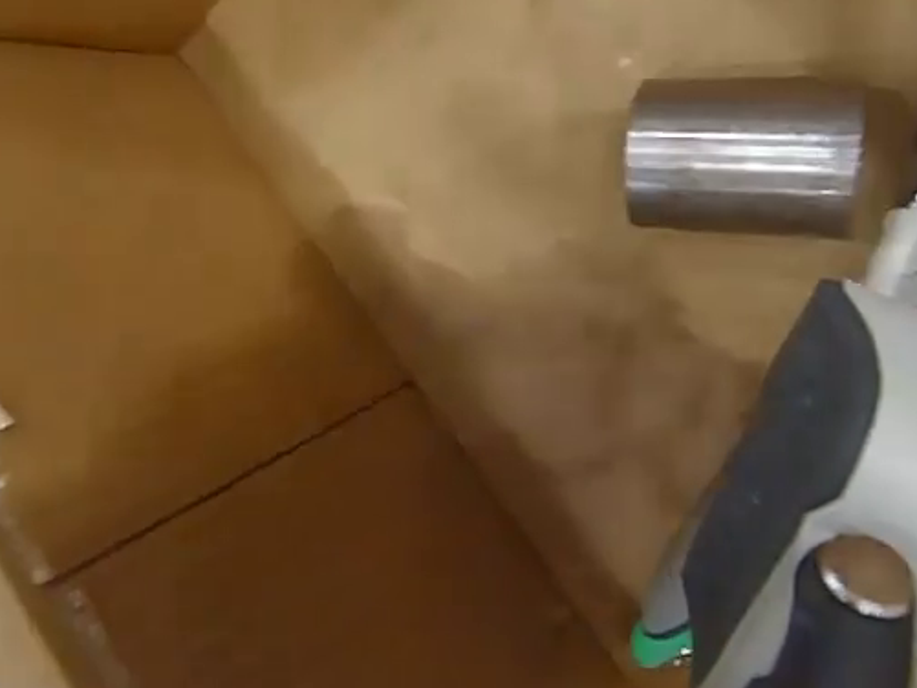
- Determine whether the duller steel-grey socket is narrower than 6 cm.
(A) Yes
(B) No
- A
- What's the camera depth reading for the duller steel-grey socket?
(A) 20.9 cm
(B) 33.2 cm
(C) 53.0 cm
- A
- Sanity check: how long is the duller steel-grey socket really?
(A) 20.6 cm
(B) 4.1 cm
(C) 7.0 cm
(D) 12.0 cm
- C
